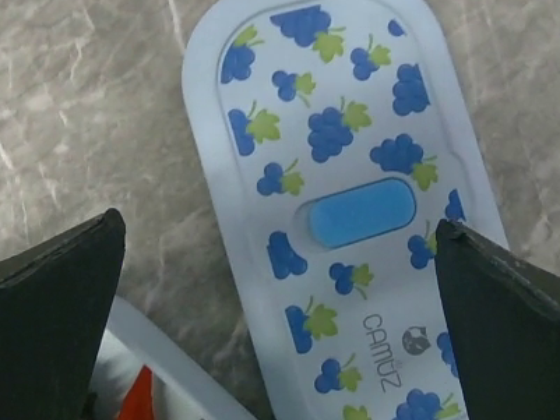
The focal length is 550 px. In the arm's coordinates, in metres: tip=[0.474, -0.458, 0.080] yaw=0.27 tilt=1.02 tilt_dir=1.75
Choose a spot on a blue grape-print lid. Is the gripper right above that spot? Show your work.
Blue grape-print lid: at (337, 154)
Going straight down, the gripper lands at: (264, 231)
Error right in the image ≈ 0.026 m
Error up in the image ≈ 0.028 m
Image right, in the arm's axes = (cos(yaw), sin(yaw)) = (cos(0.27), sin(0.27)) = (0.964, 0.267)
Image up, in the arm's axes = (-sin(yaw), cos(yaw)) = (-0.267, 0.964)
Move = error right × image right + error up × image up = 0.026 × (0.964, 0.267) + 0.028 × (-0.267, 0.964) = (0.018, 0.034) m
Goal = tip + move = (0.474, -0.458) + (0.018, 0.034) = (0.492, -0.424) m
Length of the move = √(0.018² + 0.034²) = 0.038 m
Lined up (within 0.02 m)? 0.038 ≥ 0.02, so no
